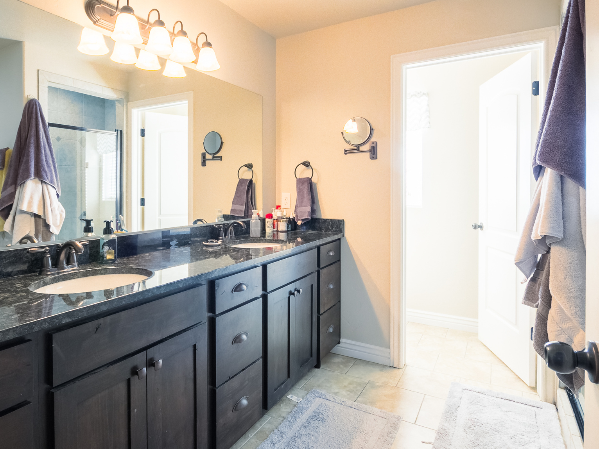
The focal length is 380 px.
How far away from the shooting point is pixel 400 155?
2653 mm

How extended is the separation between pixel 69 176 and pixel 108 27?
2.40 ft

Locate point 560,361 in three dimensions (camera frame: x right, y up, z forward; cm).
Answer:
(40, -21, 64)

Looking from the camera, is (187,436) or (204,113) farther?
(204,113)

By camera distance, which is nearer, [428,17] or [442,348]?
[428,17]

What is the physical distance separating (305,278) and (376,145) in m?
1.09

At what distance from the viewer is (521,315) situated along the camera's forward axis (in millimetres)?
2564

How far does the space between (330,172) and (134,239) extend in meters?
1.57

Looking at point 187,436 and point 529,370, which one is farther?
point 529,370

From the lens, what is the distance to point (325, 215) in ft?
9.66

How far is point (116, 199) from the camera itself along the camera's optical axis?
1770mm

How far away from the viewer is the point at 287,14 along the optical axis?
102 inches

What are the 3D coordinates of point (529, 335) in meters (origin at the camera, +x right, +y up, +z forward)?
(1.38, -0.67, 2.47)

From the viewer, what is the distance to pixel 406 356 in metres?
2.94

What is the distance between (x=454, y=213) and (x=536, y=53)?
1.43 meters

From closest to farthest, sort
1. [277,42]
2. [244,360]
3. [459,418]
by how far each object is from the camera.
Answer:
[244,360] → [459,418] → [277,42]

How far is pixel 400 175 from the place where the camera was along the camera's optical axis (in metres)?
2.66

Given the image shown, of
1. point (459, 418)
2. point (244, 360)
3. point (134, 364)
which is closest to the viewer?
point (134, 364)

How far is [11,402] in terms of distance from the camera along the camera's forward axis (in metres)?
0.85

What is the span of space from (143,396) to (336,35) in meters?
2.65

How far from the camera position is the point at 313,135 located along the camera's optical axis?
2940mm

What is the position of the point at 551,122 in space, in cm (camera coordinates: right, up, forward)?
(80, 33, 129)

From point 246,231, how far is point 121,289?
165 centimetres
